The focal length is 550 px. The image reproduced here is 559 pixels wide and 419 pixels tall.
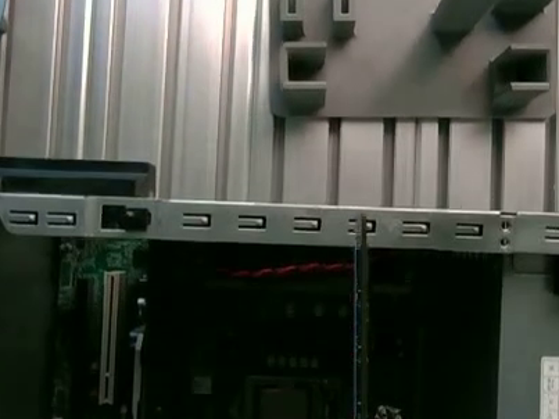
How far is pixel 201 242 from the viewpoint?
241 millimetres

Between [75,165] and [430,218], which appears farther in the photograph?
[75,165]

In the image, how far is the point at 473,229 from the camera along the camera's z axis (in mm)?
219

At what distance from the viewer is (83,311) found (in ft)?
1.236

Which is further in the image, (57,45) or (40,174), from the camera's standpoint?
(57,45)

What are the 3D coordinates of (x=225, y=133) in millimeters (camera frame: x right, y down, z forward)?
(-38, -54, 397)

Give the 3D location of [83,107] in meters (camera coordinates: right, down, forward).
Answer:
(-0.138, -0.072, 0.404)

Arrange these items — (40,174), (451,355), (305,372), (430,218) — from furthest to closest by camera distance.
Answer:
1. (305,372)
2. (451,355)
3. (40,174)
4. (430,218)

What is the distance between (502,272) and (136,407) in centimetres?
20.7

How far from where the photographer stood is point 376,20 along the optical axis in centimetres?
39.1

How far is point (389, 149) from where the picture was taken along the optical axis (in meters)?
0.395

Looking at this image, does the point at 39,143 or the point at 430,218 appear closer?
the point at 430,218

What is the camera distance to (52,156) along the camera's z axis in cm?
40.5

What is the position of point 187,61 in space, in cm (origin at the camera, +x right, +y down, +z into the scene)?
(-6.5, -10.5, 40.1)

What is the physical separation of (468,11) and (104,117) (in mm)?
259

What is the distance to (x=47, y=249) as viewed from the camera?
374 mm

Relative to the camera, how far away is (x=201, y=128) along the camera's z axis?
15.67 inches

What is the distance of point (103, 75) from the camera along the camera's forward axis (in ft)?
1.325

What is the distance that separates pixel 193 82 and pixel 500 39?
0.222 m

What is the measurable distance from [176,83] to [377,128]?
5.78 inches

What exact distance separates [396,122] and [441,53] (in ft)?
0.194

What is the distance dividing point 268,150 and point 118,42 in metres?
0.133

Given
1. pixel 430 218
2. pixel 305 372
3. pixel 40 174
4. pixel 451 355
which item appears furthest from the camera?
pixel 305 372
